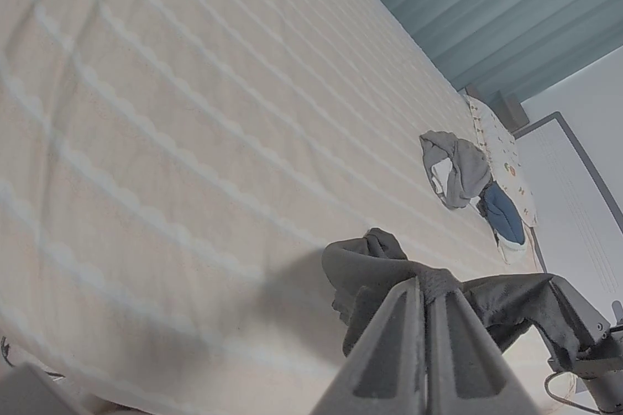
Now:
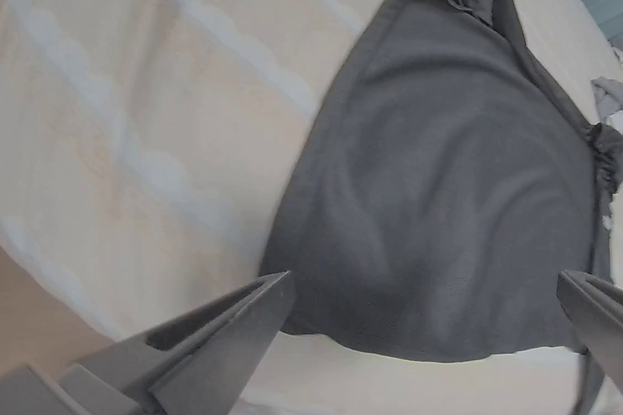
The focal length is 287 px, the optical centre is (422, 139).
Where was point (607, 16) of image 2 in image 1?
[459, 67]
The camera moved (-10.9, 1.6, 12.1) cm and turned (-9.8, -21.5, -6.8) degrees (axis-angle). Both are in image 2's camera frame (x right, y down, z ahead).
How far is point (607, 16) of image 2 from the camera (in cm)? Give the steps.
In image 1: (459, 67)
Lens distortion: too large to triangulate
Depth by eye ≈ 140.2 cm
